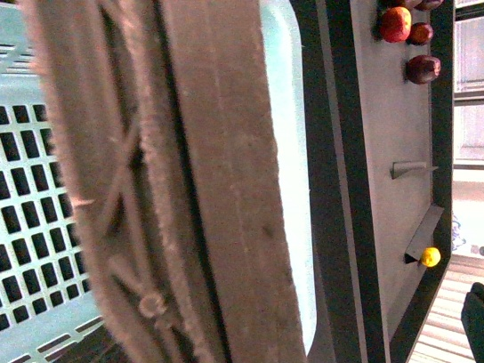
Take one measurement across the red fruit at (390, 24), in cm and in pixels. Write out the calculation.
Physical size ≈ 6.8 cm
Edge pixels: (380, 24), (410, 24)
Size in the image = 410 - 380 = 30 px
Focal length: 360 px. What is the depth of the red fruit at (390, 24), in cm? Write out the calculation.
Distance = focal length × physical size / size in the image = 360 × 6.8 / 30 = 81.6 cm
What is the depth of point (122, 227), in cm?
7.5
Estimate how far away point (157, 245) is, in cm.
7.5
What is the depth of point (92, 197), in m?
0.07
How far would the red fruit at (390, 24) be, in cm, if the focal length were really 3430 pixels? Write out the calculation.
Distance = focal length × physical size / size in the image = 3430 × 6.8 / 30 = 777.5 cm
